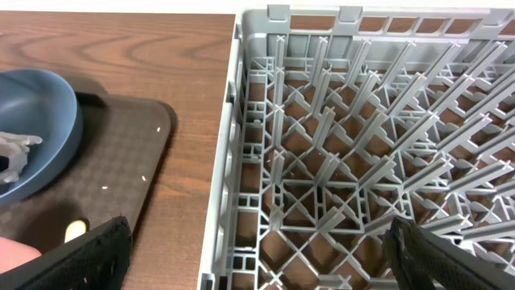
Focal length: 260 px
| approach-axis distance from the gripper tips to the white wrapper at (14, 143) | 0.217 m |
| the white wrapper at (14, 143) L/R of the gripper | Left |
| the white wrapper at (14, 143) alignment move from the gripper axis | Left 0.298 m and down 0.062 m |
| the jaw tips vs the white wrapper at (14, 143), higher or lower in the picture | Lower |
